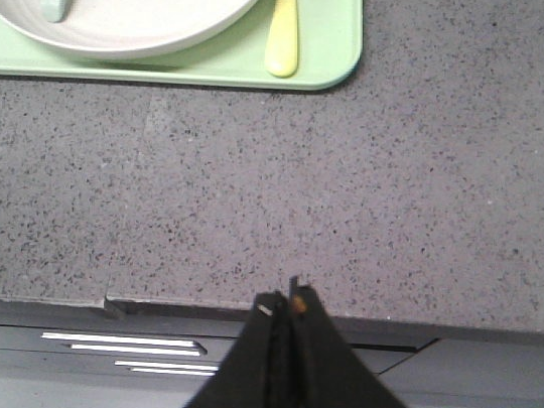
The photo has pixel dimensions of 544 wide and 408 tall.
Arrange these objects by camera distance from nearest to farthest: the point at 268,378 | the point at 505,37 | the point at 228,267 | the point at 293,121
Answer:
the point at 268,378
the point at 228,267
the point at 293,121
the point at 505,37

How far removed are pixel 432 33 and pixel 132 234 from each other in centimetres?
24.6

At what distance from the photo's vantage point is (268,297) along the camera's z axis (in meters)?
0.112

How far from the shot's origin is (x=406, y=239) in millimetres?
289

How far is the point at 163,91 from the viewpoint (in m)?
0.337

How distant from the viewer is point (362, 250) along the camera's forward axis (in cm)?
28.7

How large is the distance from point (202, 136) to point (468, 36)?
0.199m

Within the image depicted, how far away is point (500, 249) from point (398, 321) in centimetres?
7.4

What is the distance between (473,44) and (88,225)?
0.283 metres

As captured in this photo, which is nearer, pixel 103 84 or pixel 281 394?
pixel 281 394

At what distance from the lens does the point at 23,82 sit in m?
0.344

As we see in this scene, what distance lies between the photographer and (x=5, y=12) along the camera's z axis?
33.8cm

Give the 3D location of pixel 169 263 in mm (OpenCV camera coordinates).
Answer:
(-59, 34, 287)

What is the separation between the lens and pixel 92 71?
0.328 metres

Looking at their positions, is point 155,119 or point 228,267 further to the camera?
point 155,119

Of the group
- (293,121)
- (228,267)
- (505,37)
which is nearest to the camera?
(228,267)

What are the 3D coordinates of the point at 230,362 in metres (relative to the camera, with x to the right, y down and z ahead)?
(-0.007, 0.026, 0.084)

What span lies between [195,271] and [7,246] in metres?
0.112

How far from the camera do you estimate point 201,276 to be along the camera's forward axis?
28.3 cm

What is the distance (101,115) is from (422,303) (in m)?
0.233

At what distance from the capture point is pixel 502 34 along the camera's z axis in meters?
0.347

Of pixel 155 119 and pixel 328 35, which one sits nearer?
pixel 155 119

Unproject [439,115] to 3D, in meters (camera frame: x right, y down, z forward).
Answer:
(0.109, -0.058, 0.322)
